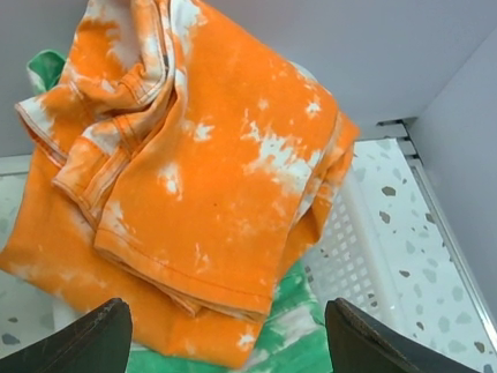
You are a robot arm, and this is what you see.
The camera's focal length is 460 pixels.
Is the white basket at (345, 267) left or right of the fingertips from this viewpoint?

right

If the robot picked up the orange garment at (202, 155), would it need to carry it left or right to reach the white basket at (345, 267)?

right

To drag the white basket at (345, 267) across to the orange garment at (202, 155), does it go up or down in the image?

up

